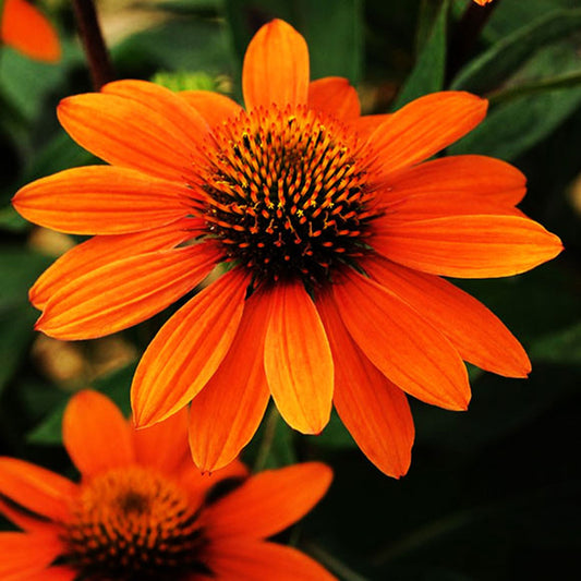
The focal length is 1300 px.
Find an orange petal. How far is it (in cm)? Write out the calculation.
Pixel: (469, 244)
Edge pixels: (371, 242), (560, 246)
Apparent span = sqrt((560 - 371)**2 + (246 - 242)**2) = 189 px
Real span ~ 2.9 cm
Depth = focal length * real span / apparent span = 1300 * 2.9 / 189 = 19.9 cm
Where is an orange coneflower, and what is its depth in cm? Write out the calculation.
Pixel: (285, 251)
Edge pixels: (14, 198), (559, 251)
Apparent span = sqrt((559 - 14)**2 + (251 - 198)**2) = 548 px
Real span ~ 8.6 cm
Depth = focal length * real span / apparent span = 1300 * 8.6 / 548 = 20.4 cm
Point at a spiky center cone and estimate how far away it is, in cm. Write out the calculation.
Pixel: (286, 194)
Edge pixels: (216, 129), (360, 255)
Apparent span = sqrt((360 - 216)**2 + (255 - 129)**2) = 191 px
Real span ~ 3.1 cm
Depth = focal length * real span / apparent span = 1300 * 3.1 / 191 = 21.1 cm
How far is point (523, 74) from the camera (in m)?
0.238
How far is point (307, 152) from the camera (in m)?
0.214
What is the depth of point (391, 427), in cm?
19.1
